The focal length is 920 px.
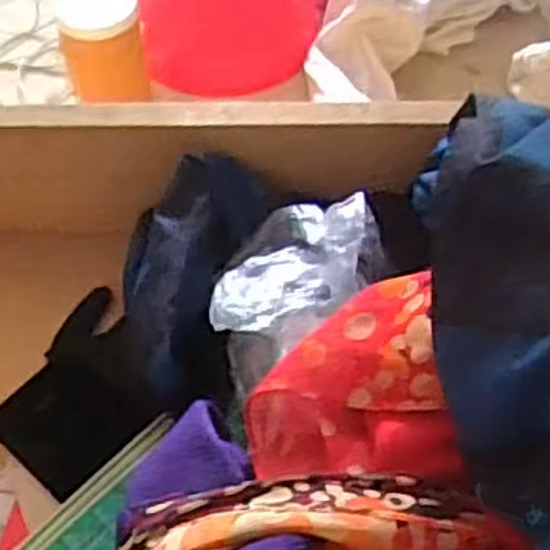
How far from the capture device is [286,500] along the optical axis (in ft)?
1.110

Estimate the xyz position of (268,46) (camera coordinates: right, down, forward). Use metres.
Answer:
(-0.005, -0.153, 0.636)

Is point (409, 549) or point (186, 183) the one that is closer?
point (409, 549)

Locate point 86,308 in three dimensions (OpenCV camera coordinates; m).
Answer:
(-0.107, 0.019, 0.520)

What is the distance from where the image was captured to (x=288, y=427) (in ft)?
1.261

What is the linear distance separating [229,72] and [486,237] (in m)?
0.349

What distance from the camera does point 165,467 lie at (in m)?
0.383

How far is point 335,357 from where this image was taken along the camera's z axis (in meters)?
0.377

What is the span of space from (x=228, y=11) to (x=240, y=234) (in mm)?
215

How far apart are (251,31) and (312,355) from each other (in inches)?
12.48

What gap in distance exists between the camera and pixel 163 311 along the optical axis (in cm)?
42.1

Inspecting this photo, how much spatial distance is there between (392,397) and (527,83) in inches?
13.21

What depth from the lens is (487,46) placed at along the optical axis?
66.4 centimetres

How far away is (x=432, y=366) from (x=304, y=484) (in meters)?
0.066

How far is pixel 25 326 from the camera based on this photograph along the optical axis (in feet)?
1.687

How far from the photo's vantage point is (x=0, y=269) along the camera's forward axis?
0.535 m

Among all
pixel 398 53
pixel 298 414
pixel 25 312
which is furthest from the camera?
pixel 398 53

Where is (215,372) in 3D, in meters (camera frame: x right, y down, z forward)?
(-0.028, 0.047, 0.438)

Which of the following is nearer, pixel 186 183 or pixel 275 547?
pixel 275 547

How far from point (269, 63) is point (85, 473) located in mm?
324

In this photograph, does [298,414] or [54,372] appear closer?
[298,414]

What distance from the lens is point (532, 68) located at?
61.0 cm

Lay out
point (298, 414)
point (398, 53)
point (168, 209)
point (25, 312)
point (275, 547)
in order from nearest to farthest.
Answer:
point (275, 547) < point (298, 414) < point (168, 209) < point (25, 312) < point (398, 53)
